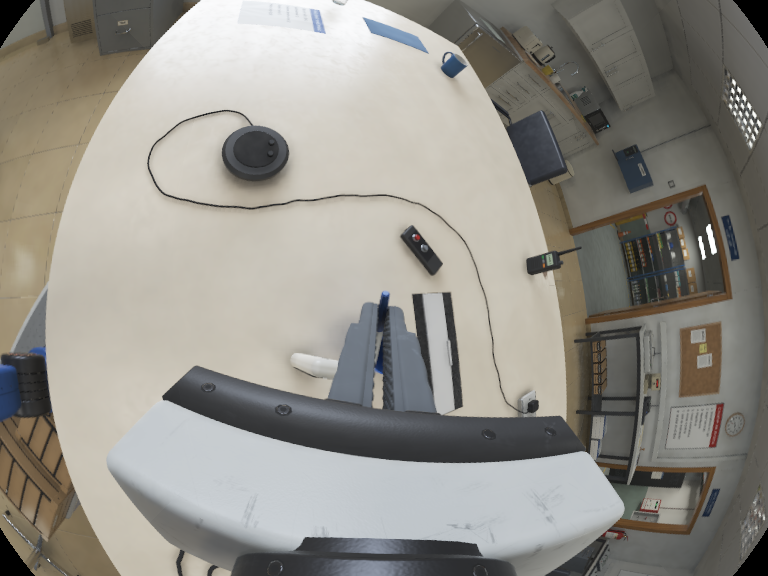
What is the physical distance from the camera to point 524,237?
90.0 centimetres

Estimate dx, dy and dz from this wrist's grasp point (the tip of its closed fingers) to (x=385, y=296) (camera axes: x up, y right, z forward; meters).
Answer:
(0.018, 0.003, -0.020)

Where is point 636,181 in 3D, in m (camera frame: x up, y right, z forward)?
(1.261, 2.990, 2.065)

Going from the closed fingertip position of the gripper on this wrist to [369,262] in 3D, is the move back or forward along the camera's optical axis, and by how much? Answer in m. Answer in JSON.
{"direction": "forward", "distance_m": 0.339}

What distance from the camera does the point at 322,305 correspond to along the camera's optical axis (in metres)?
0.48

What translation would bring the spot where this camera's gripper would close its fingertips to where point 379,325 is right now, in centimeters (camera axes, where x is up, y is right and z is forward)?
(-0.5, -0.1, 0.3)

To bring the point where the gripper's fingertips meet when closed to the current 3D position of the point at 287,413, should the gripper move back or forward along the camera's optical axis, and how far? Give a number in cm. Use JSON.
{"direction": "back", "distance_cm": 14.3}

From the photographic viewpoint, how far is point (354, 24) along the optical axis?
691 millimetres

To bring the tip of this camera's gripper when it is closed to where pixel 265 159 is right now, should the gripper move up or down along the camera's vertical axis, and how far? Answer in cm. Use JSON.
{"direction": "up", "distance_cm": 26.0}

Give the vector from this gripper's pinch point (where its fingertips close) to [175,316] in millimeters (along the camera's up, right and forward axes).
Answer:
(-22, -329, 137)

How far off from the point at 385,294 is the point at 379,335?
5.0 centimetres

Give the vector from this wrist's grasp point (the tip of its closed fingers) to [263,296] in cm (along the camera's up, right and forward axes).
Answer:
(0.9, -20.0, 22.1)

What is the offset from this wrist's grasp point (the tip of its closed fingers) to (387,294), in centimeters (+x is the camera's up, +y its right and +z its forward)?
(1.9, 0.5, -2.0)

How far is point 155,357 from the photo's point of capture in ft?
1.03

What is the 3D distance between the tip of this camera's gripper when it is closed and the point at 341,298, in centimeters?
30.4

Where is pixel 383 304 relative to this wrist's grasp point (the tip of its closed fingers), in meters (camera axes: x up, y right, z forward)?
(0.012, 0.002, -0.015)

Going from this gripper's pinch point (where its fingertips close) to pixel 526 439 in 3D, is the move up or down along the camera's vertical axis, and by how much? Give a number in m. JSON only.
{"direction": "down", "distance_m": 0.022}

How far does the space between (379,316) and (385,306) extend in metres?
0.01

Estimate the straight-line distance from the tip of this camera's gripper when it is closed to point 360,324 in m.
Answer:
0.05
